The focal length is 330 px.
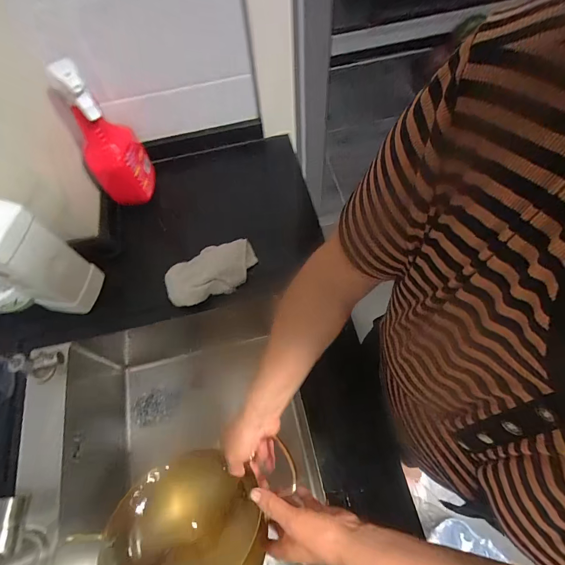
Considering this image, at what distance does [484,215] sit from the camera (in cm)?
19.1

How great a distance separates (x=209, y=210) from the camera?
30.19 inches

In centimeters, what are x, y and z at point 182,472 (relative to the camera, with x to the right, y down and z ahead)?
(-13.8, 26.3, 46.0)

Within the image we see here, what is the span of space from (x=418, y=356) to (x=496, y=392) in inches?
2.53

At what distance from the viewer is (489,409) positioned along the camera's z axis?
0.231 metres

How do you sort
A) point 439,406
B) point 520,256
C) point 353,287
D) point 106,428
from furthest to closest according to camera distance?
point 106,428
point 353,287
point 439,406
point 520,256

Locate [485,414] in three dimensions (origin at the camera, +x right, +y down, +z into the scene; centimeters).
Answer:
(14.3, 9.3, 23.6)

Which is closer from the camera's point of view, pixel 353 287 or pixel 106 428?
pixel 353 287

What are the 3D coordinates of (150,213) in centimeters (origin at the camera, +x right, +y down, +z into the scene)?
(-28.9, -15.0, 72.9)

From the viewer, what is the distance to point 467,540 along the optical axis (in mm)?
471

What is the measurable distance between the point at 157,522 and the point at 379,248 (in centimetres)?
42.9

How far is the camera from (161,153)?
0.679 metres

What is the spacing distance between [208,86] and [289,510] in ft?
2.201

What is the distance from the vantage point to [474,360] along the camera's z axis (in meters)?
0.230

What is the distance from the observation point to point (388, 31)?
155.9 cm

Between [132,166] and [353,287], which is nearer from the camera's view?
[353,287]

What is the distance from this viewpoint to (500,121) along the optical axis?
0.170 m

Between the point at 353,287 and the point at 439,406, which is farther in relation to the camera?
the point at 353,287

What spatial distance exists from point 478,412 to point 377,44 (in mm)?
1838

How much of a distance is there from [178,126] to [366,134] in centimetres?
128.9

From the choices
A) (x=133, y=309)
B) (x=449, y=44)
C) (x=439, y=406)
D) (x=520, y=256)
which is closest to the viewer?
(x=520, y=256)

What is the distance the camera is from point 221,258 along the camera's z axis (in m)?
0.570

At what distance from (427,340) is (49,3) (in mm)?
657
